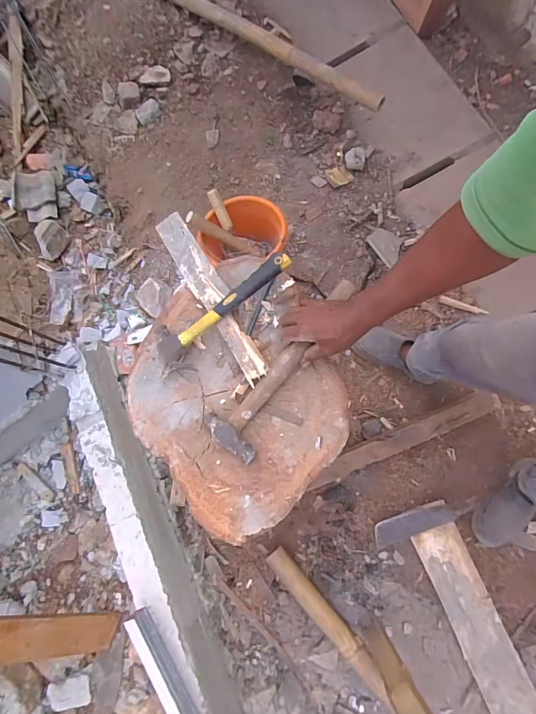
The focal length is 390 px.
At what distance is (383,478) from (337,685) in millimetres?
519

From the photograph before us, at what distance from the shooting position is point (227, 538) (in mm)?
566

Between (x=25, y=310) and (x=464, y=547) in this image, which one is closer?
(x=464, y=547)

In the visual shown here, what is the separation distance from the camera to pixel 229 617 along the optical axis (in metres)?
1.036

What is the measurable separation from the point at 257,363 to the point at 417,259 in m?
0.272

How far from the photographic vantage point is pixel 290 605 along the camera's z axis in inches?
40.74

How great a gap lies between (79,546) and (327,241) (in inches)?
45.65

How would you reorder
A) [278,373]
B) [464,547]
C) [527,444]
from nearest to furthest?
[278,373] → [464,547] → [527,444]

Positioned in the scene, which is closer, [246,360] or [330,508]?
[246,360]

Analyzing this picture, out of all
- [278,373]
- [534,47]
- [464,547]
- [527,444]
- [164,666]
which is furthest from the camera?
[534,47]

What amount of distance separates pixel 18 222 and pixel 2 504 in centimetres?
99.0

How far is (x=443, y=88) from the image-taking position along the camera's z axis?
1.386 m

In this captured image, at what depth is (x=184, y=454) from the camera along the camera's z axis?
1.990ft

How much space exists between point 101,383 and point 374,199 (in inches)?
42.09

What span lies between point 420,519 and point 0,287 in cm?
149.5

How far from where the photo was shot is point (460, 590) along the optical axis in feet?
3.157

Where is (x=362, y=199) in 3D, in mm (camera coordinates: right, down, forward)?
(333, -553, 1369)

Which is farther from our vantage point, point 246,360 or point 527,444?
point 527,444

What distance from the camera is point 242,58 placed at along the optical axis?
1.381 meters

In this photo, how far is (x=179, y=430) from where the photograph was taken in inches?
24.28

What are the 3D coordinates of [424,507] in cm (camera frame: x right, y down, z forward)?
(40.8, 39.4, 102.0)

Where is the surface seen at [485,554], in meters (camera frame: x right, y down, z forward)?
(0.577, 0.525, 1.035)

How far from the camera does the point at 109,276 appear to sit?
1.466m
